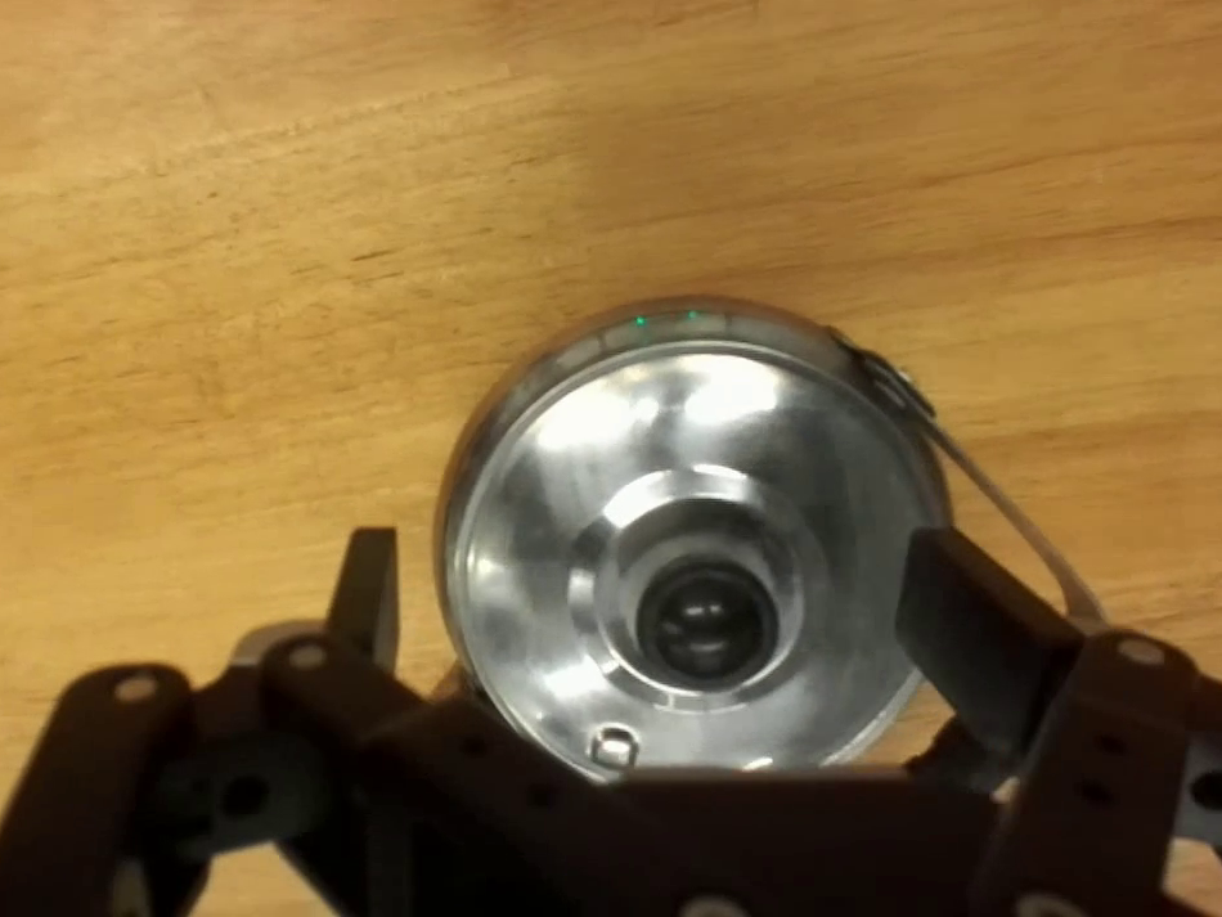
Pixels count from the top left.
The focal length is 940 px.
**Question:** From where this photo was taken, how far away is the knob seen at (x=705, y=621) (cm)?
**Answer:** 16.8 centimetres

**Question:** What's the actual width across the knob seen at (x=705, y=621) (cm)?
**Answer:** 2.4 centimetres

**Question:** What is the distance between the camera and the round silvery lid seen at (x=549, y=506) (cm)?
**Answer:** 17.9 centimetres

